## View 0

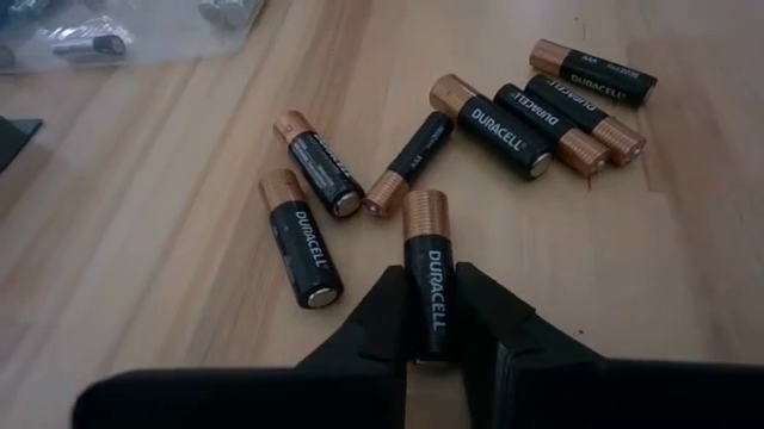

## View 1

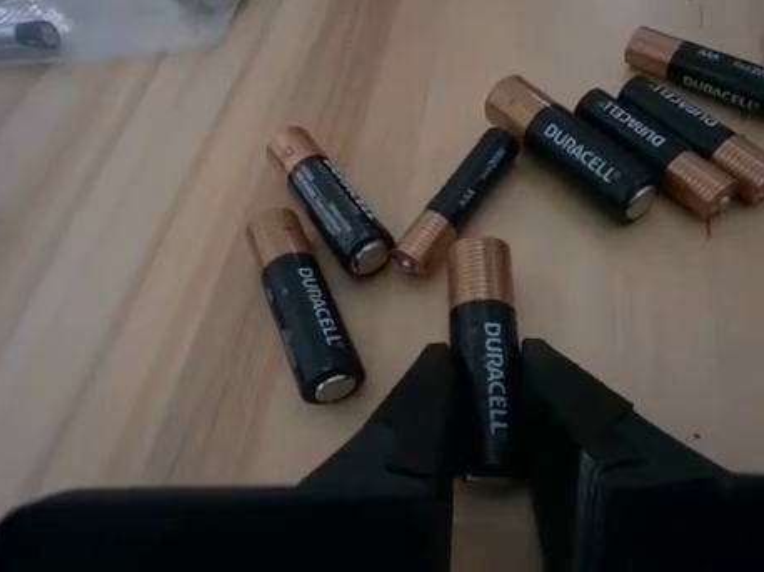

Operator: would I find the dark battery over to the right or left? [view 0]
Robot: Right.
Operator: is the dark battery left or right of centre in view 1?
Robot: Right.
